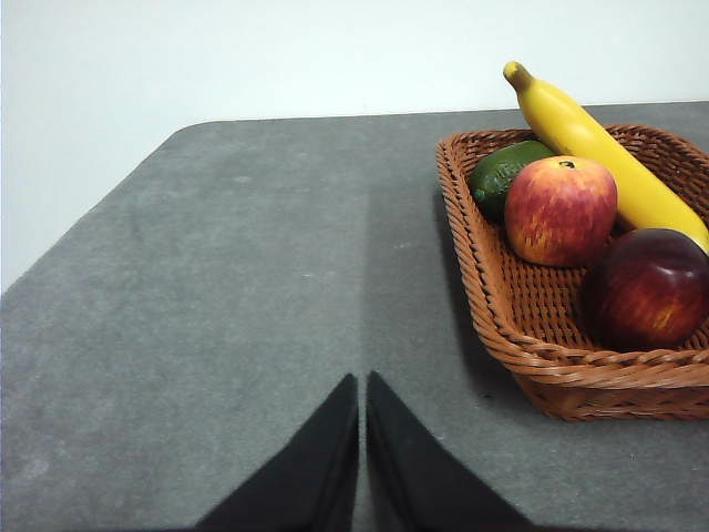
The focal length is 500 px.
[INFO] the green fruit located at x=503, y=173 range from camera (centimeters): 37.6
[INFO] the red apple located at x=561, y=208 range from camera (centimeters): 31.1
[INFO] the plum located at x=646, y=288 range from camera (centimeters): 24.5
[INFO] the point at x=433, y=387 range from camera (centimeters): 27.5
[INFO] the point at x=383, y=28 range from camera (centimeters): 64.3
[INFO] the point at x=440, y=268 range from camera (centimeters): 37.2
